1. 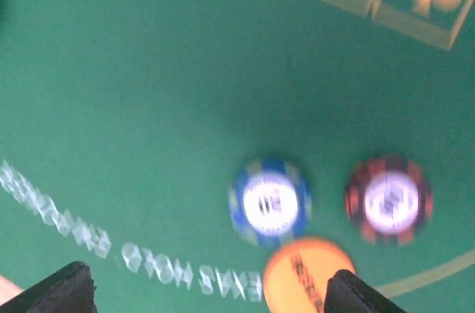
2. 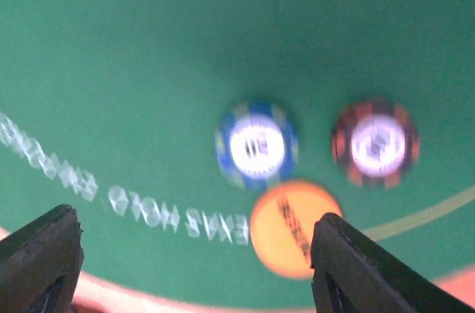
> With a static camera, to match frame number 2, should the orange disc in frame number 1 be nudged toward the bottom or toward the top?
toward the top
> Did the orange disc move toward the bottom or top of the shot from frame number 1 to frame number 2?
top
